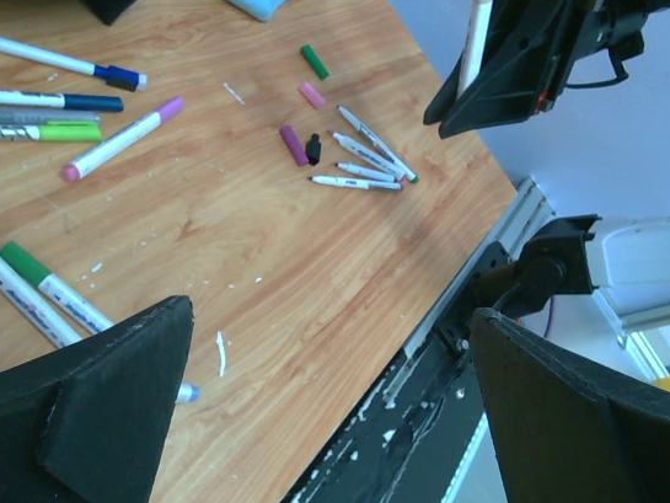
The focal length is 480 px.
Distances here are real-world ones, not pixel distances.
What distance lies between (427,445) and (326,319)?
0.154 meters

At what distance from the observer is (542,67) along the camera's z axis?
346mm

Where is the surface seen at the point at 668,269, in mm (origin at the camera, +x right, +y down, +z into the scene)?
(293, 16, 420)

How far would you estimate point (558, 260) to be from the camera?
46.6 cm

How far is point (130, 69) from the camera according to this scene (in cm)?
39.8

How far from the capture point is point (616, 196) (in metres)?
0.733

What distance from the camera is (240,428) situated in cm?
34.8

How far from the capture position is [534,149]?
2.502 feet

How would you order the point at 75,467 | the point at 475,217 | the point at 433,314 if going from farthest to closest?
1. the point at 475,217
2. the point at 433,314
3. the point at 75,467

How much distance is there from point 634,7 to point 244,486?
466mm

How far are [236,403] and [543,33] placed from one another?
1.120 feet

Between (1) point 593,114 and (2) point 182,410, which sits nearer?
(2) point 182,410

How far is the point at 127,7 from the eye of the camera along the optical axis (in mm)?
397

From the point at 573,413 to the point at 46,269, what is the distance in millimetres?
315

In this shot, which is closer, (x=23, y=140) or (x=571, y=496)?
(x=571, y=496)

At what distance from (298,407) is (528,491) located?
0.298m

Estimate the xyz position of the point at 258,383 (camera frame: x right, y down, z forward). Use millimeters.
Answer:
(-59, 102, 370)

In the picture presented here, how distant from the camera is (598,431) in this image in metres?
0.076

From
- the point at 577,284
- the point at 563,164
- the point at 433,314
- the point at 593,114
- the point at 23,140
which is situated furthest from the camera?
the point at 563,164

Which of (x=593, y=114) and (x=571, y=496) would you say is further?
(x=593, y=114)

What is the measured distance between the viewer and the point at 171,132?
0.401 meters

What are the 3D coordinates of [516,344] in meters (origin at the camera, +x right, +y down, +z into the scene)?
(0.042, 0.022, 0.110)

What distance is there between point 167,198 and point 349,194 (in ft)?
0.647
